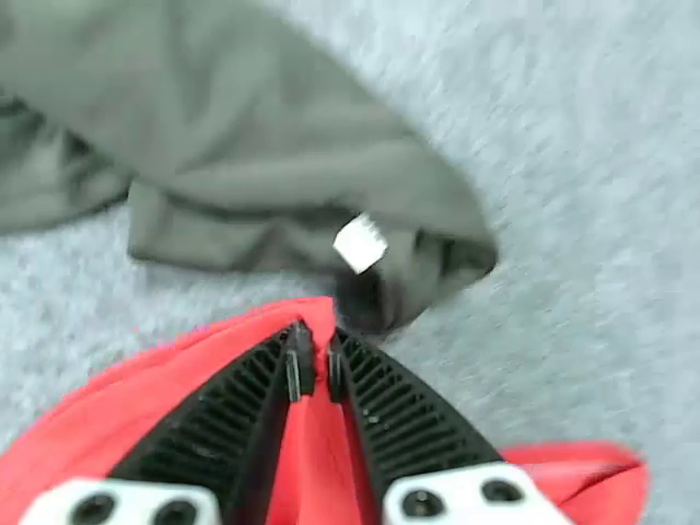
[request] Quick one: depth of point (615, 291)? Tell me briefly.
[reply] About 8.9 inches from the camera.
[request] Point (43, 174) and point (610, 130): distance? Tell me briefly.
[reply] About 9.1 inches.
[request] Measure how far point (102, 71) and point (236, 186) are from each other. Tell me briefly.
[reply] Around 2.4 inches, point to point.
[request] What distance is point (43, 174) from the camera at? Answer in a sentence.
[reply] Point (43, 174) sits about 7.2 inches away.
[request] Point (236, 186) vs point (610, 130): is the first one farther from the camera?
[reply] No
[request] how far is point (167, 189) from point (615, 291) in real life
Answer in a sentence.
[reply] The distance is about 7.7 inches.
